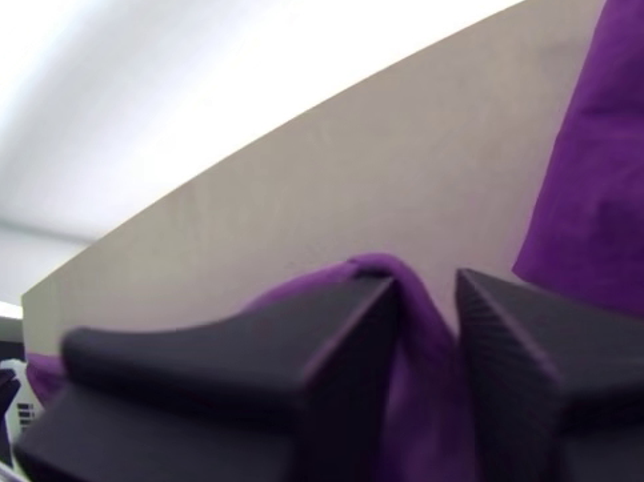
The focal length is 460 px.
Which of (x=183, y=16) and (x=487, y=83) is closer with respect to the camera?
(x=487, y=83)

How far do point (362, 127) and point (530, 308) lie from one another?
0.22 metres

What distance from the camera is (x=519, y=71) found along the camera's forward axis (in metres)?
0.21

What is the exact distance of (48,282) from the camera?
60.8 cm

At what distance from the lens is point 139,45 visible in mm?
329

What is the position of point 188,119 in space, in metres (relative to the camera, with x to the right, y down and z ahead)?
(-0.139, -0.116, 0.439)

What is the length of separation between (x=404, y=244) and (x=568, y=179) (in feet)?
0.33

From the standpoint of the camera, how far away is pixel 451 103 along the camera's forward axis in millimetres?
232

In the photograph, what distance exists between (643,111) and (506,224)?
0.09 metres

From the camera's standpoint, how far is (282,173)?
0.31 m

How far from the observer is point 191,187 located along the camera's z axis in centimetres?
37.4

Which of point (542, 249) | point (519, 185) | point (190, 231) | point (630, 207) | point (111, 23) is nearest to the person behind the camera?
point (630, 207)

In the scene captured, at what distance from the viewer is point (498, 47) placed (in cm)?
21.7

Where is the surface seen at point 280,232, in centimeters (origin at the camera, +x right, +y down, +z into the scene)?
(-2.7, -0.5, 30.1)

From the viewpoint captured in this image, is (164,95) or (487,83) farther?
(164,95)

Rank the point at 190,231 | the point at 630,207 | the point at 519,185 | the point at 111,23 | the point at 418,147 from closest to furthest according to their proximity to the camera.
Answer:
the point at 630,207 → the point at 519,185 → the point at 418,147 → the point at 111,23 → the point at 190,231

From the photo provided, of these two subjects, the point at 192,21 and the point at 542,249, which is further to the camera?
the point at 192,21

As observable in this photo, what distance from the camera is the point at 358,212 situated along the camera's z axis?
26.4 cm

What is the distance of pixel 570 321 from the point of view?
2.28 inches

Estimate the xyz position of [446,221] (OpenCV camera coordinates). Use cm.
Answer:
(6.3, -0.9, 22.9)

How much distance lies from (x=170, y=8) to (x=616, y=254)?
1.066 ft

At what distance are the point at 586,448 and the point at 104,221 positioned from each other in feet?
2.35

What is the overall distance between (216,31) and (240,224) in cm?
15.1
